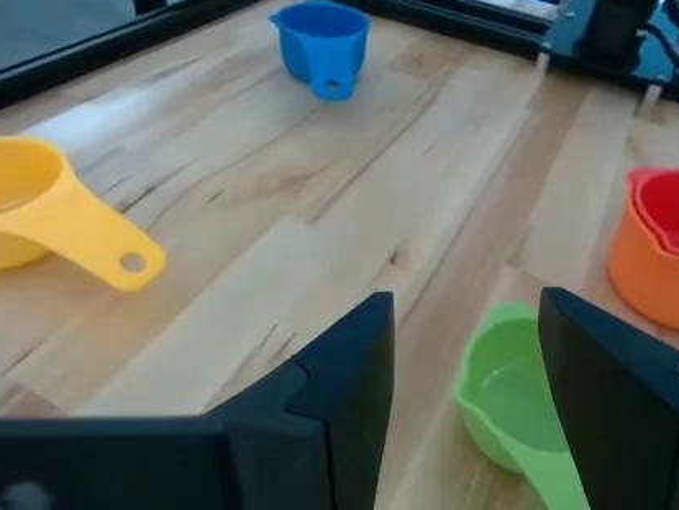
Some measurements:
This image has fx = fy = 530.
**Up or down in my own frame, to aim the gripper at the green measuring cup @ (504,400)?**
Down.

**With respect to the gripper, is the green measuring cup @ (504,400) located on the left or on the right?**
Right.

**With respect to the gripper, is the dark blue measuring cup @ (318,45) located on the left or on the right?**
Left.

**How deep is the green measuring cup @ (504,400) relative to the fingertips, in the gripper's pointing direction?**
~4 inches.

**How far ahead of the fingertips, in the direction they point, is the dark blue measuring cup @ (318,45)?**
~13 inches.

